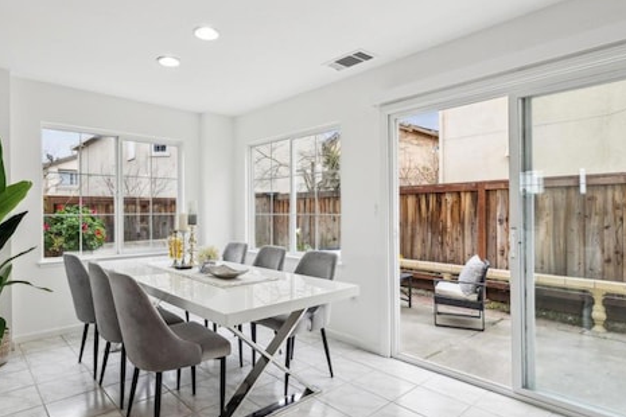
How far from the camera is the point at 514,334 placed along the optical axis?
2872 millimetres

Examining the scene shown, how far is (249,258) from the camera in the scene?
484cm

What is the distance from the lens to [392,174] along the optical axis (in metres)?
3.53

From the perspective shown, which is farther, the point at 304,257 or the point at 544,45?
the point at 304,257

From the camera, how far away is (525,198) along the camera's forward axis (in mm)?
2846

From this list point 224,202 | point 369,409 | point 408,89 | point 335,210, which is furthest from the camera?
point 224,202

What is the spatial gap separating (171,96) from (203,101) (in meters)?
0.39

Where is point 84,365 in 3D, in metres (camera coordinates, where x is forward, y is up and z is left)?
(2.97, -1.29, 1.89)

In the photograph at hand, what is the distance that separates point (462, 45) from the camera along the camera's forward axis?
3054mm

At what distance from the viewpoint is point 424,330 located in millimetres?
4390

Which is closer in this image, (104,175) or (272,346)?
(272,346)

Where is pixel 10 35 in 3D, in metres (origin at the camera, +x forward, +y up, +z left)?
(2.63, 1.26, 2.21)

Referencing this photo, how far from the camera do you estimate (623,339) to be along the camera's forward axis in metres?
2.54

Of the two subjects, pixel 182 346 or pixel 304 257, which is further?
pixel 304 257

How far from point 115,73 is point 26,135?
3.56ft

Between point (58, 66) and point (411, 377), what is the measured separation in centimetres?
394

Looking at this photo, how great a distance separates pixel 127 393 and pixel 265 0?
277cm

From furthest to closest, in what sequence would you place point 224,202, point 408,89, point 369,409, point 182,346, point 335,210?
point 224,202 → point 335,210 → point 408,89 → point 369,409 → point 182,346

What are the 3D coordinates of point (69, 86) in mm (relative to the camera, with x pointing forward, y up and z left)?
(3750, 1247, 2500)

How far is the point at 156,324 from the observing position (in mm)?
1942

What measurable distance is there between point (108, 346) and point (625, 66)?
3607 millimetres

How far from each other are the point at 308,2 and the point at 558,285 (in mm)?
2431

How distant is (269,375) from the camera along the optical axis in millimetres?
2976
